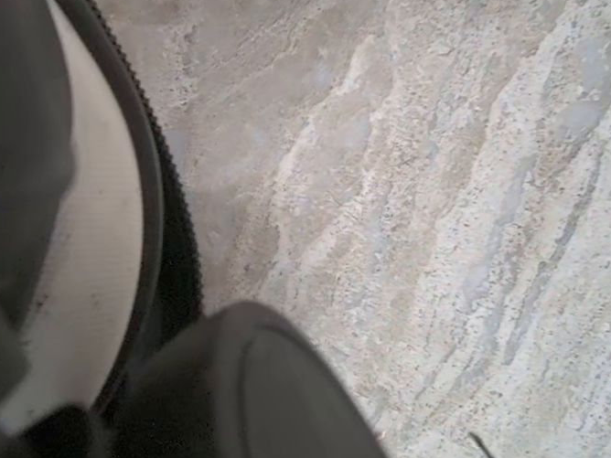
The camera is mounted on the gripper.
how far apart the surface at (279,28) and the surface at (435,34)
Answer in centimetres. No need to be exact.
Estimated: 7 centimetres.
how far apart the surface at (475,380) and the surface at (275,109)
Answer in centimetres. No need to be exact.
Estimated: 14 centimetres.
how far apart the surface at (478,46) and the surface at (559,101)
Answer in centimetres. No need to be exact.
Estimated: 4 centimetres.
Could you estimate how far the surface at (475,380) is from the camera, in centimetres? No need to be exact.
Roughly 27 centimetres from the viewpoint.
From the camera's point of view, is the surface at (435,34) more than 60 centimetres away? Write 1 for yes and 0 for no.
0
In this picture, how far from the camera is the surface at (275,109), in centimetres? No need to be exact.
I'd say 24 centimetres.
